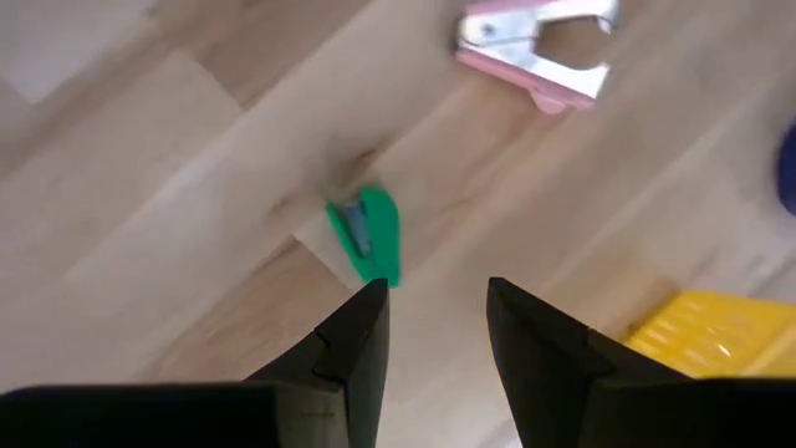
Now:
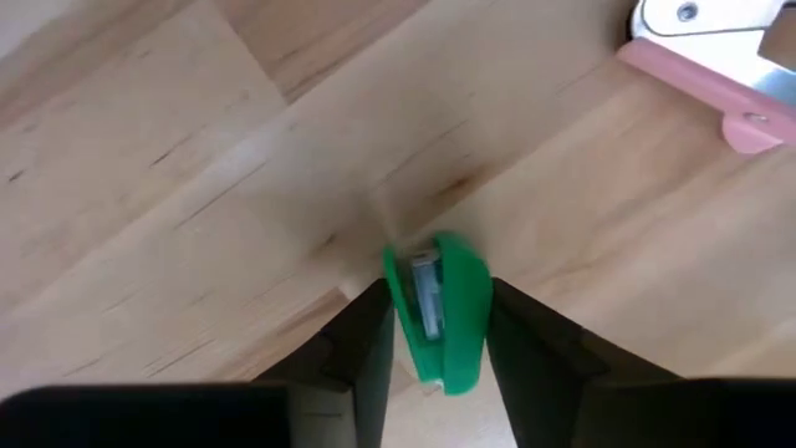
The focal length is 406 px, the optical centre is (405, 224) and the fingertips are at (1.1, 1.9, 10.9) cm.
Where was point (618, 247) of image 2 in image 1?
[483, 186]
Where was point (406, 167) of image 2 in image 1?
[331, 144]
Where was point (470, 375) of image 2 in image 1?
[394, 275]
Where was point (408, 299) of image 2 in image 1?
[347, 230]
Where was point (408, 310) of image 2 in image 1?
[348, 237]
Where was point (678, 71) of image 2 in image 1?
[492, 66]
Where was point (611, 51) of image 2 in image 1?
[451, 56]
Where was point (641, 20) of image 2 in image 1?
[461, 37]
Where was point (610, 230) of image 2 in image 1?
[474, 175]
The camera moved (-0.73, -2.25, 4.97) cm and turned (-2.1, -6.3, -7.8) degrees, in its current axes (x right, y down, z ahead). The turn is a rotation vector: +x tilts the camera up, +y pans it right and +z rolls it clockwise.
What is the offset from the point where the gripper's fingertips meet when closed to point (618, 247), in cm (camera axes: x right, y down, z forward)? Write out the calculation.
In image 1: (483, 186)
Lens distortion: small
Without the rotation = (483, 186) rotated by (2.1, 6.3, 7.8) degrees = (536, 184)
Disparity in x = 536 - 618 = -82 px
Pixels from centre = 536 - 405 = 131 px
Depth = (focal length * move right - pixels from centre * move ahead) / disparity = (406 * (-0.73) - 131 * 4.97) / (-82) = (-296.38 - 651.07) / (-82) = -947.45 / (-82) = 11.6 cm
Right of the camera = (x - centre x) * depth / focal length = (618 - 405) * 11.6 / 406 = 6.1 cm
Down from the camera = (y - centre y) * depth / focal length = (247 - 224) * 11.6 / 406 = 0.7 cm
Offset = (right, down, depth) - fingertips = (6.1, 0.7, 11.6) - (1.1, 1.9, 10.9) = (5.0, -1.2, 0.7) cm
Between the fingers? no
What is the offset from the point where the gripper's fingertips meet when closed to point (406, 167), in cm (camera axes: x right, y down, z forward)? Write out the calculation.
In image 1: (331, 144)
Lens distortion: small
Without the rotation = (331, 144) rotated by (2.1, 6.3, 7.8) degrees = (388, 123)
Disparity in y = 123 - 167 = -44 px
Pixels from centre = 123 - 224 = -101 px
Depth = (focal length * move down - pixels from centre * move ahead) / disparity = (406 * (-2.25) - (-101) * 4.97) / (-44) = (-913.5 - (-501.97)) / (-44) = -411.53 / (-44) = 9.4 cm
Right of the camera = (x - centre x) * depth / focal length = (406 - 405) * 9.4 / 406 = 0.0 cm
Down from the camera = (y - centre y) * depth / focal length = (167 - 224) * 9.4 / 406 = -1.3 cm
Offset = (right, down, depth) - fingertips = (0.0, -1.3, 9.4) - (1.1, 1.9, 10.9) = (-1.1, -3.2, -1.5) cm
Between the fingers? no
